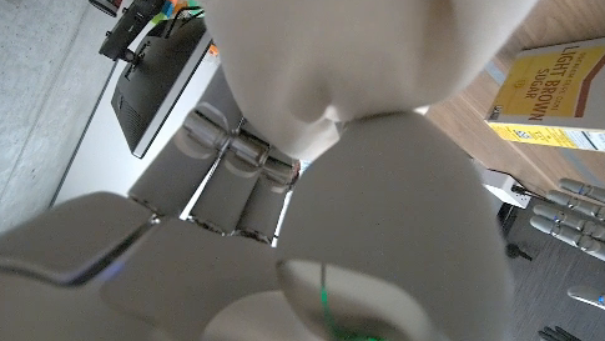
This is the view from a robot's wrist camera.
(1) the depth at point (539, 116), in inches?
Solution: I'd say 11.7 inches.
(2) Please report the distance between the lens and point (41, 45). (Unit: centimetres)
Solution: Looks like 98.9 centimetres.
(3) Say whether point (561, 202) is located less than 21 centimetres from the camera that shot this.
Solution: No.
